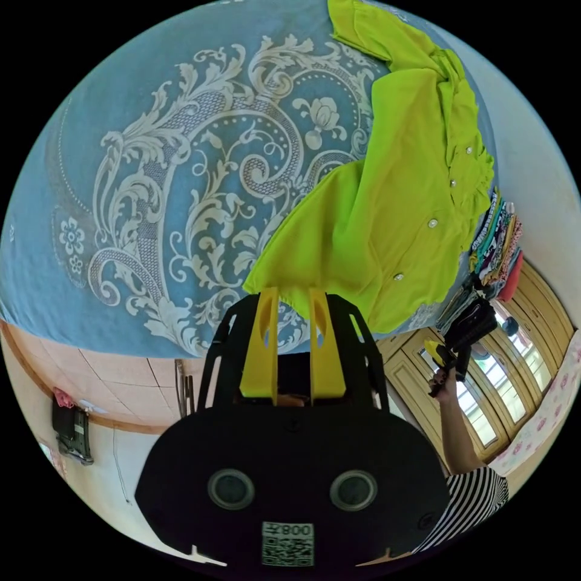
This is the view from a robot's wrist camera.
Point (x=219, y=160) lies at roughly 0.107 m from the camera.
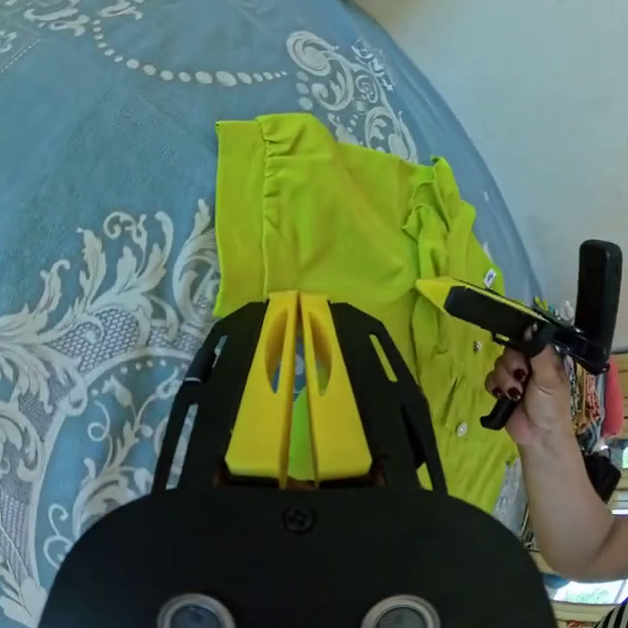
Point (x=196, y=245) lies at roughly 0.175 m from the camera.
